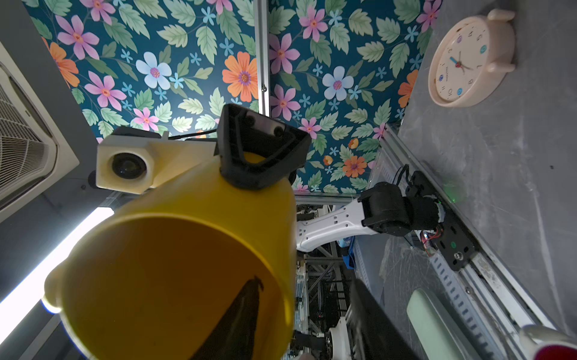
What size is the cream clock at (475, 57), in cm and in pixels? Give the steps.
Physical span ≈ 12.3 cm
Opposite edges: (433, 58), (512, 57)
Span in pixels = √((512 − 433)² + (58 − 57)²) = 79 px
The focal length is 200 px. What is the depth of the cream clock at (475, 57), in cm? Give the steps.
Depth = focal length × physical span / span in pixels = 200 × 12.3 / 79 = 31.1 cm
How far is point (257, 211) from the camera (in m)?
0.08
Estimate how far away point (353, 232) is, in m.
0.41
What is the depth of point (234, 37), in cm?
51.3
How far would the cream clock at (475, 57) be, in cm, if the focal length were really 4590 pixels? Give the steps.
Depth = focal length × physical span / span in pixels = 4590 × 12.3 / 79 = 714.6 cm
